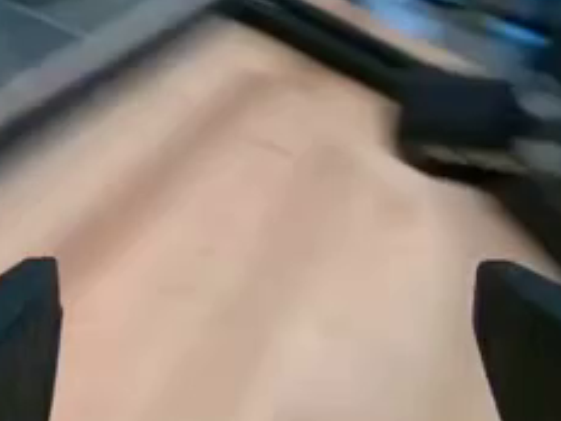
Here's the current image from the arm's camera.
The spot at (13, 127) has a depth from the camera of 440 millimetres.
The estimated depth of the spot at (25, 223) from the camera is 397 millimetres.
The camera sees the spot at (400, 354) at a depth of 439 millimetres.
Looking through the camera, the spot at (199, 114) is about 540 millimetres away.
From the camera, the spot at (351, 52) is more distant than the spot at (211, 410) by 330 millimetres.
Going straight from the spot at (25, 223) to the spot at (286, 390) covers 156 millimetres.
The spot at (286, 390) lies at roughly 386 millimetres from the camera.
The segment joining the spot at (400, 354) and the spot at (351, 52) has a length of 330 millimetres.
